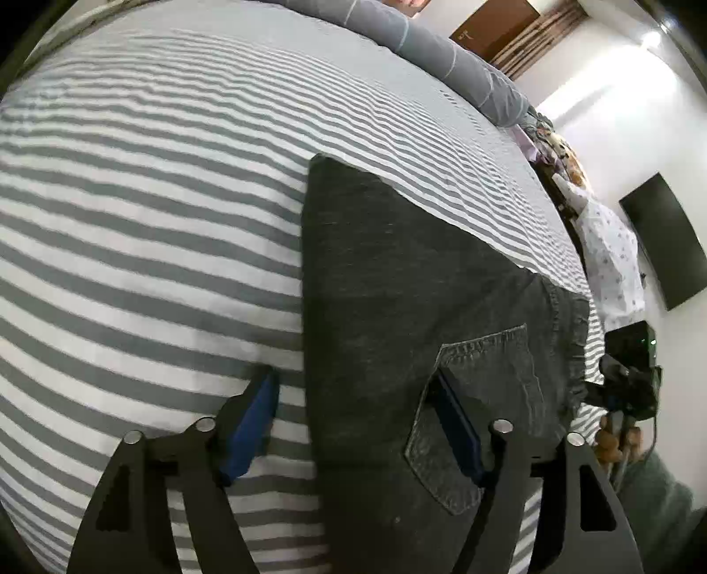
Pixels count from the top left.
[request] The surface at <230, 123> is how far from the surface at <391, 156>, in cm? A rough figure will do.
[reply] Just about 15 cm.
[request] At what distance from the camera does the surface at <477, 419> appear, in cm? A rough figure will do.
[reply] Roughly 8 cm.
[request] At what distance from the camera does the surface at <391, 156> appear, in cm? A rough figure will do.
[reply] Roughly 24 cm.
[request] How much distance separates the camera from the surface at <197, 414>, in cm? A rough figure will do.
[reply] Roughly 9 cm.
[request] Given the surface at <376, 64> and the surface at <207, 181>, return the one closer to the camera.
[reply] That's the surface at <207, 181>.
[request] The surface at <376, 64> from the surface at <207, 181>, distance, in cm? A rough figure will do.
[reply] Just about 50 cm.
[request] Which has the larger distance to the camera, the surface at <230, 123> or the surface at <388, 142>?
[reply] Looks like the surface at <388, 142>.
